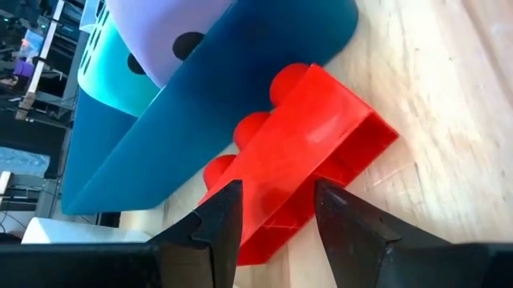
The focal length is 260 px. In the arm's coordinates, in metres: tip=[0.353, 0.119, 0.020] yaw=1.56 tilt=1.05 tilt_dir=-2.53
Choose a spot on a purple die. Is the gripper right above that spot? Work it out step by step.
Purple die: pixel (163, 26)
Where the gripper would land: (282, 191)
Error right in the picture ≈ -0.012 m
Error up in the picture ≈ 0.061 m
Picture right, in the arm's axes = (cos(yaw), sin(yaw)) = (cos(1.56), sin(1.56)) = (0.011, 1.000)
Picture up, in the arm's axes = (-sin(yaw), cos(yaw)) = (-1.000, 0.011)
Move = error right * picture right + error up * picture up = -0.012 * (0.011, 1.000) + 0.061 * (-1.000, 0.011) = (-0.061, -0.011) m
Goal = tip + move = (0.353, 0.119) + (-0.061, -0.011) = (0.292, 0.108) m
Length of the move = sqrt((-0.061)^2 + (-0.011)^2) = 0.062 m
Lined up (within 0.02 m)? 0.062 >= 0.02, so no
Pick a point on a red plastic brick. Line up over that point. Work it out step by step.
Red plastic brick: pixel (323, 135)
Where the gripper would land: (282, 191)
Error right in the picture ≈ 0.025 m
Error up in the picture ≈ 0.016 m
Picture right, in the arm's axes = (cos(yaw), sin(yaw)) = (cos(1.56), sin(1.56)) = (0.011, 1.000)
Picture up, in the arm's axes = (-sin(yaw), cos(yaw)) = (-1.000, 0.011)
Move = error right * picture right + error up * picture up = 0.025 * (0.011, 1.000) + 0.016 * (-1.000, 0.011) = (-0.016, 0.025) m
Goal = tip + move = (0.353, 0.119) + (-0.016, 0.025) = (0.337, 0.144) m
Length of the move = sqrt((-0.016)^2 + 0.025^2) = 0.030 m
Lined up to begin with (within 0.02 m)? 0.030 >= 0.02, so no
